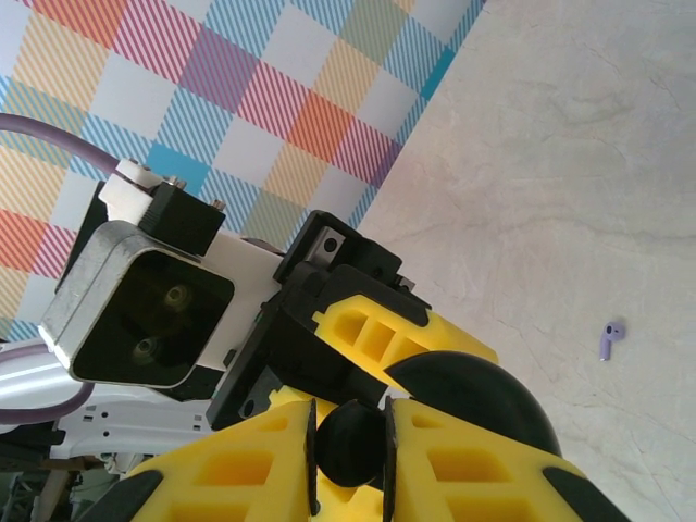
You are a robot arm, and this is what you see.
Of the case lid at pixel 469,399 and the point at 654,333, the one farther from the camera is the point at 654,333.
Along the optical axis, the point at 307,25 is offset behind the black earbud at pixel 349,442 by 539mm.
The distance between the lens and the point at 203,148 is 644mm.
